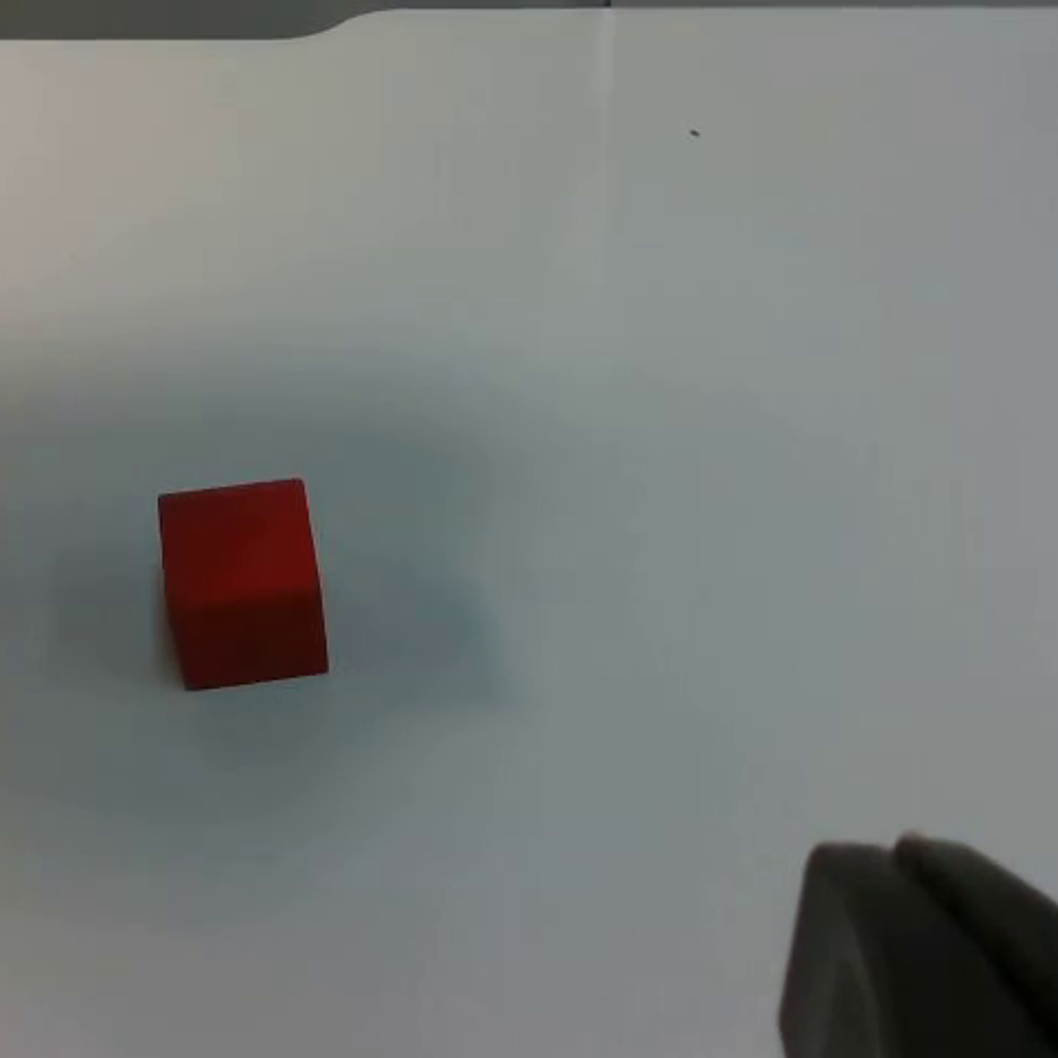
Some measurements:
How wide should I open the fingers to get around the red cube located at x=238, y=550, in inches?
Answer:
1.9
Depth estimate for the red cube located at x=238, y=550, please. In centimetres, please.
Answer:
43.4
